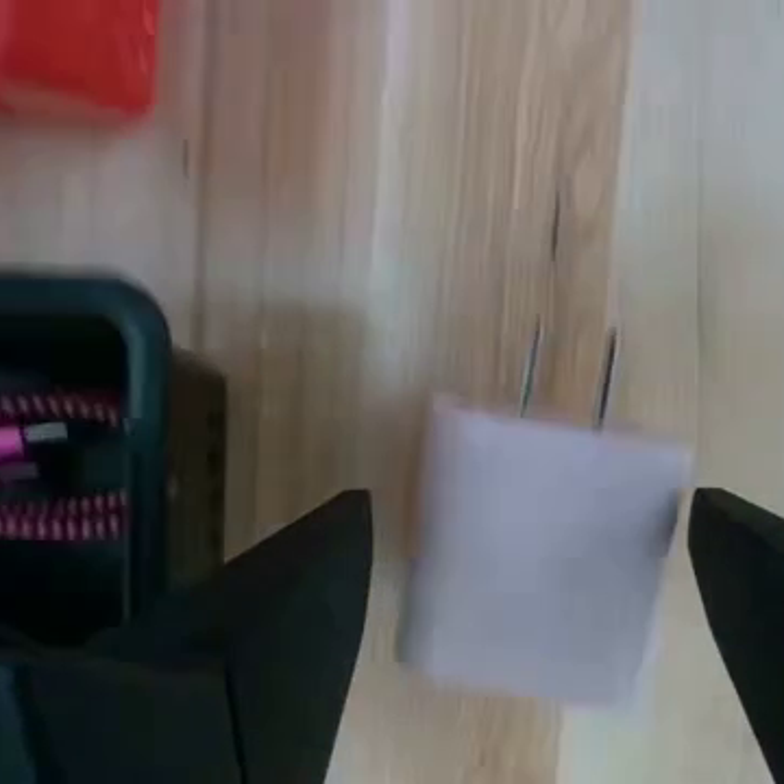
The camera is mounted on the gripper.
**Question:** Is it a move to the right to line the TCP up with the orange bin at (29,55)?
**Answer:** nope

